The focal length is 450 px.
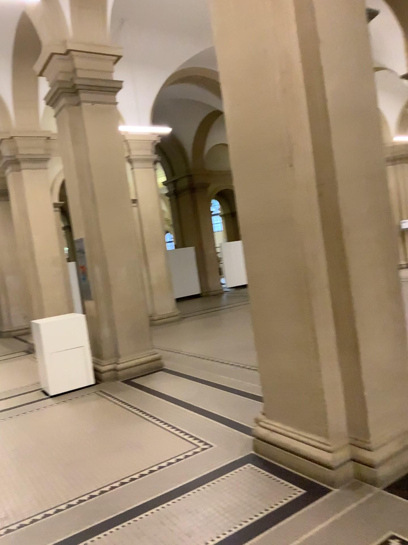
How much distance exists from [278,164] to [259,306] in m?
1.06

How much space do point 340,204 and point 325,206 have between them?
10 cm

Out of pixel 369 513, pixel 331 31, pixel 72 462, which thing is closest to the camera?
pixel 369 513

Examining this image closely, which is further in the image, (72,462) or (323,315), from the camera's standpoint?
(72,462)

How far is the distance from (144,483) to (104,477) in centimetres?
39

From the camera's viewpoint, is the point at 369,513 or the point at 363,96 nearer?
the point at 369,513

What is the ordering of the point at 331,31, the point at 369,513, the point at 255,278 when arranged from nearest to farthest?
the point at 369,513, the point at 331,31, the point at 255,278

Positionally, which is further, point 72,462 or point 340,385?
point 72,462

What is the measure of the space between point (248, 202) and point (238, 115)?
2.07 ft

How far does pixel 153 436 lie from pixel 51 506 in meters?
1.16

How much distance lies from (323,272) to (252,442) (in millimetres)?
1574

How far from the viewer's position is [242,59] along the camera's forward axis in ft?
10.4

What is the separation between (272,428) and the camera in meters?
3.35

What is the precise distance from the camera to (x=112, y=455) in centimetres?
382

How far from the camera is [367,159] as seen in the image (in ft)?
10.0

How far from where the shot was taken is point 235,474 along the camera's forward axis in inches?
126

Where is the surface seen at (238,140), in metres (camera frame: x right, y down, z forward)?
(0.24, -0.95, 3.31)

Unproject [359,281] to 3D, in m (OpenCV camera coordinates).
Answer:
(1.01, 0.07, 2.96)

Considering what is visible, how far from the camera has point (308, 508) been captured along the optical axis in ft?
8.81

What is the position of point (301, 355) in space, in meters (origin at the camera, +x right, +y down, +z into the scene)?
(0.67, 0.58, 3.13)

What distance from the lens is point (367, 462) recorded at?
2.88 meters

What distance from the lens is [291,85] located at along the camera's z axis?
116 inches

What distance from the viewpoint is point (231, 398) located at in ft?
15.8
